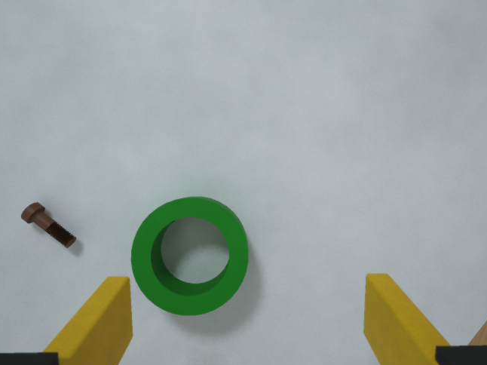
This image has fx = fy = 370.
<question>As viewed from the wrist camera, by how much is the bolt above or below the gripper's line? Measure in centimeters. Round it.</question>
<answer>1 centimeter up</answer>
<question>Tell me how far the end effector's fingertips are from the roll of tape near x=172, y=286.
(A) 5 centimeters
(B) 11 centimeters</question>
<answer>(A) 5 centimeters</answer>
<question>What two moves in the plane at right angles to the fingers would put the TCP in line with pixel x=247, y=0?
(A) 0 centimeters left / 11 centimeters down
(B) 0 centimeters left / 11 centimeters up</question>
<answer>(B) 0 centimeters left / 11 centimeters up</answer>
